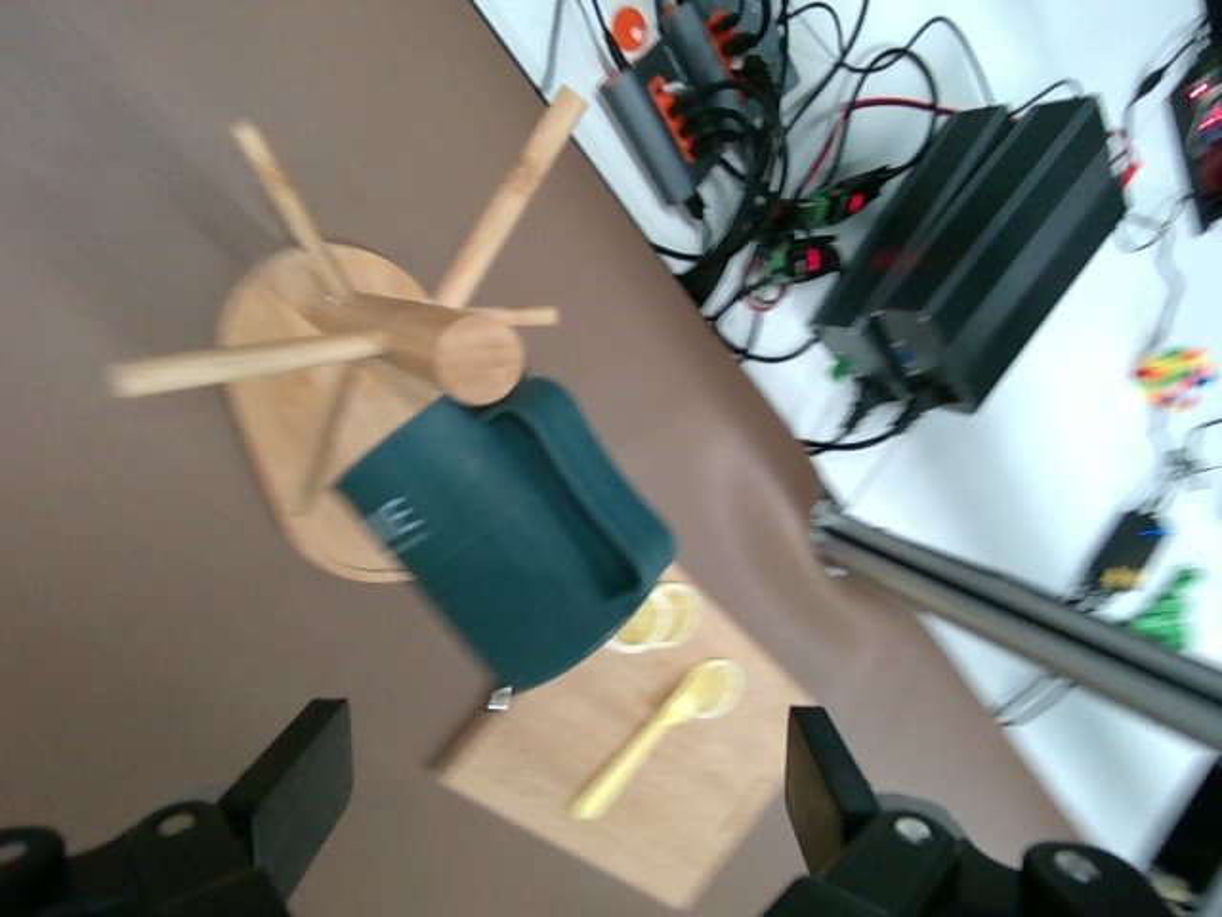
the handle seen at [592, 803] depth estimate: 62 cm
the teal cup camera depth: 21 cm
the teal cup width, estimated: 8 cm
